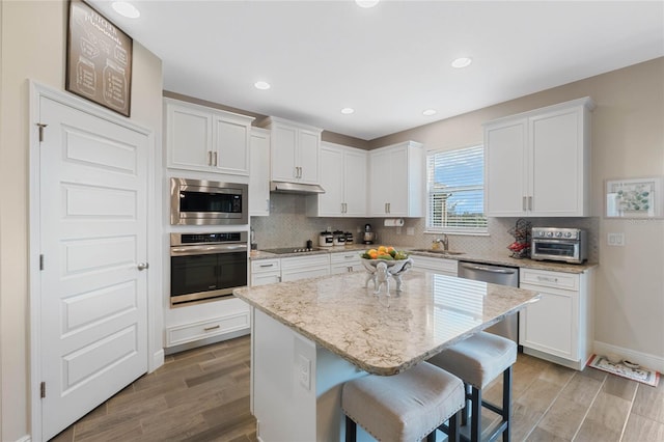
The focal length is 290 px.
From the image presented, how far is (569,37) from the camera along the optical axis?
2.29 meters

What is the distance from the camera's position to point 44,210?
176 cm

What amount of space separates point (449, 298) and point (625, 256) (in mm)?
2401

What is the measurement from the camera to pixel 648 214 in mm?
2643

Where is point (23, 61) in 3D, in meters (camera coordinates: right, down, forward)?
(-1.76, -0.91, 1.67)

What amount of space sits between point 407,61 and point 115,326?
3.29 m

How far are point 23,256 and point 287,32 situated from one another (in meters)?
2.26

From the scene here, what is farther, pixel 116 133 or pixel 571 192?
pixel 571 192

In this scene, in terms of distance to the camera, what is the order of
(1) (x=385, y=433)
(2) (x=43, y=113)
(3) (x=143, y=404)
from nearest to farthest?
(1) (x=385, y=433), (2) (x=43, y=113), (3) (x=143, y=404)

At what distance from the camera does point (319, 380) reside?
1.25 meters

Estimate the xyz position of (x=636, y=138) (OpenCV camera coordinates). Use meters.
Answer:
(2.82, -0.76, 2.72)

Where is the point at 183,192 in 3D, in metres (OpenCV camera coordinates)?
(-1.49, -0.29, 2.94)

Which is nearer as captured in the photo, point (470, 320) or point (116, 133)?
point (470, 320)

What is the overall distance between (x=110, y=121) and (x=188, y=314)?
1.89 metres

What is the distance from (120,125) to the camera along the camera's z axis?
2268 millimetres

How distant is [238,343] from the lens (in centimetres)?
321

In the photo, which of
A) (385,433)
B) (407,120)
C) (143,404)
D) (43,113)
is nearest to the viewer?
(385,433)

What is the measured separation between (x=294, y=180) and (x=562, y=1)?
9.86 ft

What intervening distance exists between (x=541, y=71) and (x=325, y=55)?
2.08 m

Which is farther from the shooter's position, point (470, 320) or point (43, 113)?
point (43, 113)

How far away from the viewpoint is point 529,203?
10.2ft

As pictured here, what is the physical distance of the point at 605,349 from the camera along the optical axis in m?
2.86

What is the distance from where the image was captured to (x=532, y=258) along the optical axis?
307 cm
